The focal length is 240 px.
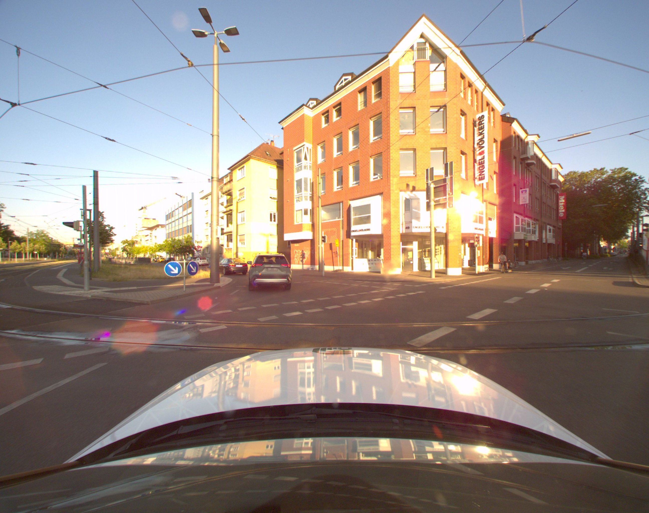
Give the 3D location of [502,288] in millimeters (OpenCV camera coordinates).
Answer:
(7677, 1462, 10752)

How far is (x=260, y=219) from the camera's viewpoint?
112 ft

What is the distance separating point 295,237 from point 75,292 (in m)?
18.3

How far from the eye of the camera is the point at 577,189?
53.4 m

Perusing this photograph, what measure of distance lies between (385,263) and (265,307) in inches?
555

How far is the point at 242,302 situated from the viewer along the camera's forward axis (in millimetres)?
7626

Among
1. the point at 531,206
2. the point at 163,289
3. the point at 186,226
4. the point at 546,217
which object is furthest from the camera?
the point at 186,226

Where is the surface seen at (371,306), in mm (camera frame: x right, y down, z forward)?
(1233, 1477, 7080)

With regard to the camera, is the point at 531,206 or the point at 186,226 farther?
the point at 186,226

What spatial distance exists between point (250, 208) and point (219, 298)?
2709 centimetres

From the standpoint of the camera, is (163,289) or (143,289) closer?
(163,289)

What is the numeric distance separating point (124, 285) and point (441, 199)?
19.1 metres

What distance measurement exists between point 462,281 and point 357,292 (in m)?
8.04

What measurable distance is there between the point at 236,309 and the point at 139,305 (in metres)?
3.23

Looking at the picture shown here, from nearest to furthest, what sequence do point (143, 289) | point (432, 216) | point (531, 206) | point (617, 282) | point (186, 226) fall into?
1. point (143, 289)
2. point (617, 282)
3. point (432, 216)
4. point (531, 206)
5. point (186, 226)

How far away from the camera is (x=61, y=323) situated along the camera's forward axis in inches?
221

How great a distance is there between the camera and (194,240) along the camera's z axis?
6255 cm

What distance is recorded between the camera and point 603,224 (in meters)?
49.7

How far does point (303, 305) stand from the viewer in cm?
726

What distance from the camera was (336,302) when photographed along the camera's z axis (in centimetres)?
780

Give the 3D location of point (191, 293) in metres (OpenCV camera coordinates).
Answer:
(-5.29, 1.46, 9.34)

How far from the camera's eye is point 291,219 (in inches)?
1069

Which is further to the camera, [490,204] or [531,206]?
[531,206]
